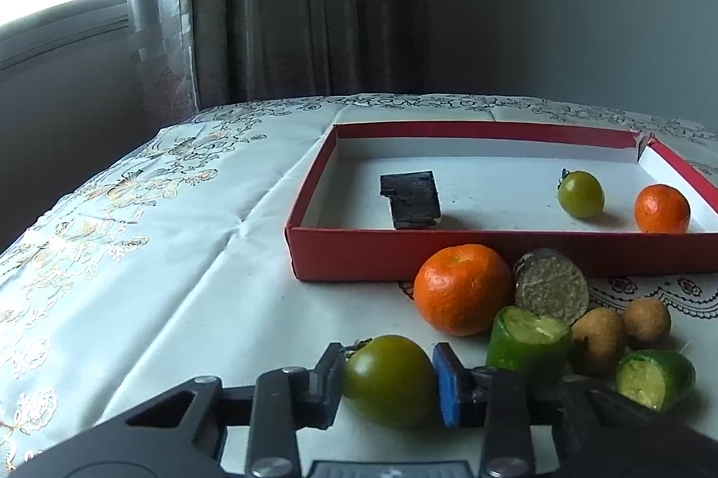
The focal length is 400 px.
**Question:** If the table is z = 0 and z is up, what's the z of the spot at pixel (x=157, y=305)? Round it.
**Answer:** Its height is 0 centimetres.

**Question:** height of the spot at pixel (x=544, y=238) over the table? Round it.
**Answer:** It's 3 centimetres up.

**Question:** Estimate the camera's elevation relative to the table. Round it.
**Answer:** The camera is at 14 centimetres.

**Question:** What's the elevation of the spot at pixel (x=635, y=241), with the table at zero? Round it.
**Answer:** Its height is 3 centimetres.

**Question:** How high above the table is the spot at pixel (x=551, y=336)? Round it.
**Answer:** It's 3 centimetres up.

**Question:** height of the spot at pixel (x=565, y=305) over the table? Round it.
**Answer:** It's 2 centimetres up.

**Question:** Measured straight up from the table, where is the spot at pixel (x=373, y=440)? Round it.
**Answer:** It's 0 centimetres up.

